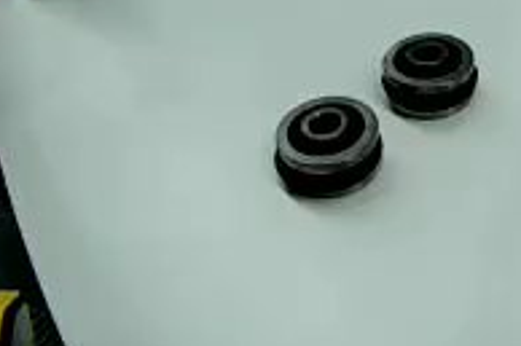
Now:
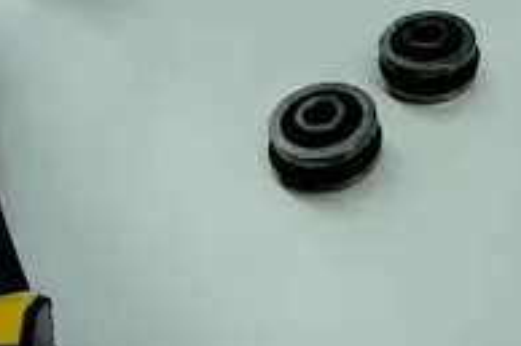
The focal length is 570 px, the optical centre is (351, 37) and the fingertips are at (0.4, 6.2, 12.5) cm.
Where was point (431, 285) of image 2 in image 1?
[427, 287]
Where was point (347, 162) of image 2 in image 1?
[349, 170]
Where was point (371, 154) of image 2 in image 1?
[372, 164]
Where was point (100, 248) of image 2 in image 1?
[102, 252]
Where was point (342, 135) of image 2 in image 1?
[344, 145]
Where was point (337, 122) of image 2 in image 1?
[340, 132]
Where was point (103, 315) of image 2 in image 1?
[103, 315]
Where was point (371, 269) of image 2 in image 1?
[370, 271]
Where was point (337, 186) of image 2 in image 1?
[339, 193]
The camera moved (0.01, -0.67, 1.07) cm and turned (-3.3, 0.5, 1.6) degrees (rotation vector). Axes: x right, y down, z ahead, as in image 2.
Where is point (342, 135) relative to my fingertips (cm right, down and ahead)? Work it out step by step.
In image 1: (344, 145)
Lens distortion: small
Corrected for the turn = (344, 145) rotated by (3.3, -0.5, -1.6) degrees = (342, 112)
Disparity in y = 112 - 135 = -23 px
Pixels from centre = 112 - 37 = 75 px
Depth = (focal length * move down - pixels from centre * move ahead) / disparity = (570 * (-0.67) - 75 * 1.07) / (-23) = (-381.9 - 80.25) / (-23) = -462.15 / (-23) = 20.1 cm
Right of the camera = (x - centre x) * depth / focal length = (342 - 351) * 20.1 / 570 = -0.3 cm
Down from the camera = (y - centre y) * depth / focal length = (135 - 37) * 20.1 / 570 = 3.5 cm
From the fingertips = (right, down, depth) - fingertips = (-0.3, 3.5, 20.1) - (0.4, 6.2, 12.5) = (-0.7, -2.7, 7.6) cm
Would closing now pinch that exact spot? no
